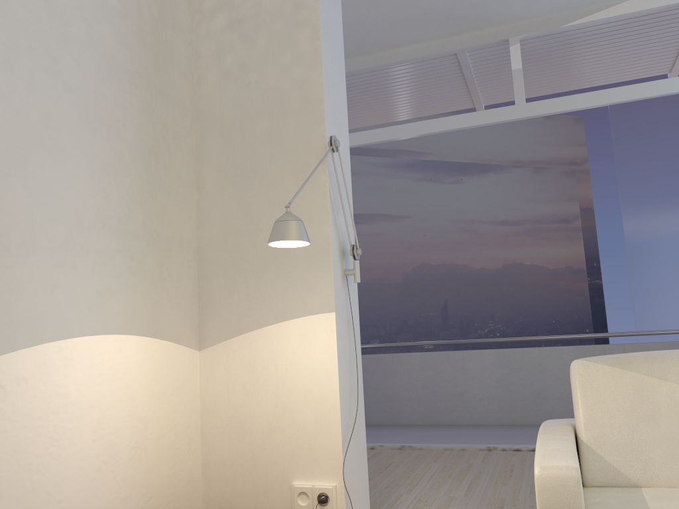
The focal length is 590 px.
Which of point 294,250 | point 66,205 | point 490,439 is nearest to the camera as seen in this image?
point 66,205

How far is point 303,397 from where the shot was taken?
8.66 ft

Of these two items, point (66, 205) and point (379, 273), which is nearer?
point (66, 205)

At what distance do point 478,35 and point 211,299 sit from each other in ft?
12.1

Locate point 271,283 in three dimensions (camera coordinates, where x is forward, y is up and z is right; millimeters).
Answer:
(2755, -138, -318)

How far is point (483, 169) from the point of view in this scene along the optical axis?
35.4 ft

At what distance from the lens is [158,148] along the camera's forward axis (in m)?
2.70

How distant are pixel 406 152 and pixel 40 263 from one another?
30.3 feet

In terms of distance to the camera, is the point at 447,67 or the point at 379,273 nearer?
the point at 447,67

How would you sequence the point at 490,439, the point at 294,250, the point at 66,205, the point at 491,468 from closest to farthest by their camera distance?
the point at 66,205, the point at 294,250, the point at 491,468, the point at 490,439

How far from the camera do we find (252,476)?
2.68 meters

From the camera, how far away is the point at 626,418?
2.21m

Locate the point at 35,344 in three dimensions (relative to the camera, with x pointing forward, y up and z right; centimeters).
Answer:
(195, -30, -101)

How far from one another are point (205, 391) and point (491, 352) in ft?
12.6

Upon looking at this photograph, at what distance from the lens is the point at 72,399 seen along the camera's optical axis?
2.08 m

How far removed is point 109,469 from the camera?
221 cm

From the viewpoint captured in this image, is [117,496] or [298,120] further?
[298,120]

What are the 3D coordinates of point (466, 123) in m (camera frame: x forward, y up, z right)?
(5.16, 1.15, 1.11)

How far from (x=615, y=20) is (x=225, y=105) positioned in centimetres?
372

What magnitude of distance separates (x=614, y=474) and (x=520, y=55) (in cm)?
388

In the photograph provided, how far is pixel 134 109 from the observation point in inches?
101

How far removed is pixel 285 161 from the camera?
110 inches

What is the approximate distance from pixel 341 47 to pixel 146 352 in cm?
183
